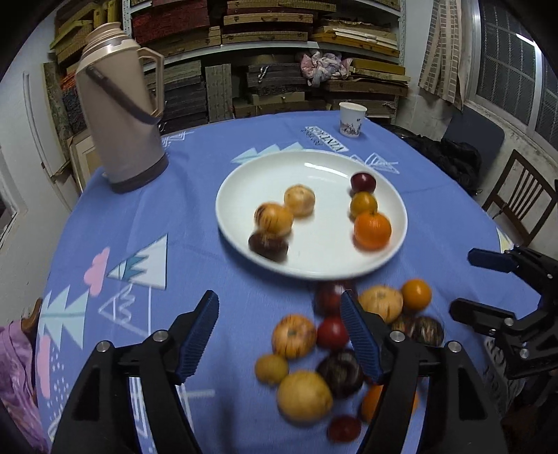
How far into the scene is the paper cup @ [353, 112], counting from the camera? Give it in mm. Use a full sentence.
Looking through the camera, the paper cup @ [353, 112] is about 444 mm away.
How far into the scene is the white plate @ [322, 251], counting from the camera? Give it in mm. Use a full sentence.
Looking through the camera, the white plate @ [322, 251] is about 250 mm away.
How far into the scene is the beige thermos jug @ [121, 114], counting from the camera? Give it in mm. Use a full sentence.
Looking through the camera, the beige thermos jug @ [121, 114] is about 261 mm away.
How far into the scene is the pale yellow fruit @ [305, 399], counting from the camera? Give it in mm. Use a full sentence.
Looking through the camera, the pale yellow fruit @ [305, 399] is about 118 mm away.
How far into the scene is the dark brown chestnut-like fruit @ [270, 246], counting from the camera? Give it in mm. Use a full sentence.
Looking through the camera, the dark brown chestnut-like fruit @ [270, 246] is about 214 mm away.
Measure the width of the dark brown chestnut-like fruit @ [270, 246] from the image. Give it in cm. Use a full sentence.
The width across the dark brown chestnut-like fruit @ [270, 246] works out to 2.3 cm.
